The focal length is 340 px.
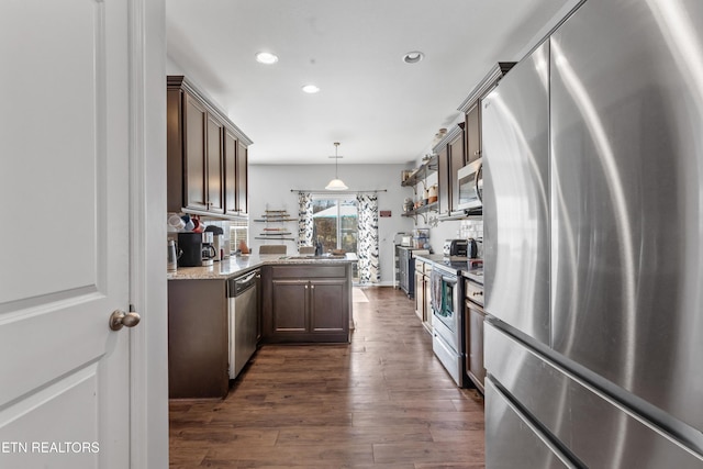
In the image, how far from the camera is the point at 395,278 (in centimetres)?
737

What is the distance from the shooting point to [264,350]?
11.2ft

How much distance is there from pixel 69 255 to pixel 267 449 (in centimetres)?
154

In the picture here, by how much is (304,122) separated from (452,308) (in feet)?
10.4

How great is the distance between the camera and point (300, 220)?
7.40 metres

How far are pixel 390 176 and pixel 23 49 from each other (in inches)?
276

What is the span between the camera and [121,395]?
1066 millimetres

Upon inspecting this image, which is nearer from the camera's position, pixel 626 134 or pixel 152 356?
pixel 626 134

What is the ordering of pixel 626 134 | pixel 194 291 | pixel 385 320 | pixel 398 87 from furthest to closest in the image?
pixel 385 320, pixel 398 87, pixel 194 291, pixel 626 134

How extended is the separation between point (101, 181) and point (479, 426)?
2321 mm

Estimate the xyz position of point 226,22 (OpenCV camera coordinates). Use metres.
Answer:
(-0.86, -1.47, 2.34)

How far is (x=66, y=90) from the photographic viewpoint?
871mm

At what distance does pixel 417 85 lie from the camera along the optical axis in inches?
135

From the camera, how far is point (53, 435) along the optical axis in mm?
849

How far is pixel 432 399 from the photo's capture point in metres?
2.44

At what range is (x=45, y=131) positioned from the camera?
2.68 feet

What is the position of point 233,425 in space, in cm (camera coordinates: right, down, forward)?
(-74, 120, 212)

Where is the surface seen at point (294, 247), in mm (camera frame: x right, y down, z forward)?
(-1243, 290, 7418)

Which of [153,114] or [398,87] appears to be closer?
[153,114]

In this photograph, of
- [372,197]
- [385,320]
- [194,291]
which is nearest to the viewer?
[194,291]

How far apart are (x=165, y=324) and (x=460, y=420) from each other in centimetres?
187

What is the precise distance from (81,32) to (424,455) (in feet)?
7.44

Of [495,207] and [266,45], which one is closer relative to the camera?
[495,207]
